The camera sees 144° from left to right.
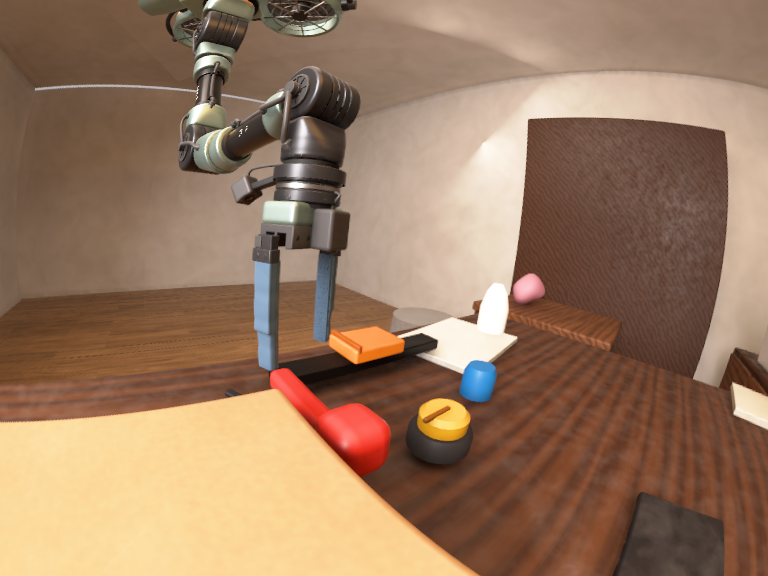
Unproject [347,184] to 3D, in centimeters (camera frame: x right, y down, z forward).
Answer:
(-59.7, -169.2, 477.7)

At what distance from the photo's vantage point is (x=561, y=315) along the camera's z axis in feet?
5.752

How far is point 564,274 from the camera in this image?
2151 millimetres

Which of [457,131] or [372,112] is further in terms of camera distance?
[372,112]

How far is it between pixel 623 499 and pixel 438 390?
423mm

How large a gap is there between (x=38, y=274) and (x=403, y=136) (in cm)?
545.9

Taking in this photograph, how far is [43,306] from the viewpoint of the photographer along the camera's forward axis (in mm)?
2031

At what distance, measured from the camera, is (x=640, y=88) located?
1557mm

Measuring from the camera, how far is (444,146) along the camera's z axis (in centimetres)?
328.2

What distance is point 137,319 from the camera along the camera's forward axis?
7.892 feet

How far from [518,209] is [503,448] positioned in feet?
8.912

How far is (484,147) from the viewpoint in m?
2.890

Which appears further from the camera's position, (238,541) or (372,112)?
(372,112)

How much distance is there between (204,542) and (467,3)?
105.69 inches

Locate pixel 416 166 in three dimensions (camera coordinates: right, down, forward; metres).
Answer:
(0.410, -1.534, 3.638)

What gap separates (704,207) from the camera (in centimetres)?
122.0

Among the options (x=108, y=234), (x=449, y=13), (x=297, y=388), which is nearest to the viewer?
(x=297, y=388)

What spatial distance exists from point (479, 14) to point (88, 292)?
17.543 feet

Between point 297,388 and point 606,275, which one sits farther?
point 606,275

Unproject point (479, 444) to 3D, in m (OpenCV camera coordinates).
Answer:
(0.156, 0.255, 0.437)

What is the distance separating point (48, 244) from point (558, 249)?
5832 mm

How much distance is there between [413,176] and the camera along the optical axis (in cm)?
368.9

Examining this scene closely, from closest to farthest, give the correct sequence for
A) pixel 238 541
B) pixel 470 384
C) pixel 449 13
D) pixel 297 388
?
pixel 238 541, pixel 297 388, pixel 470 384, pixel 449 13
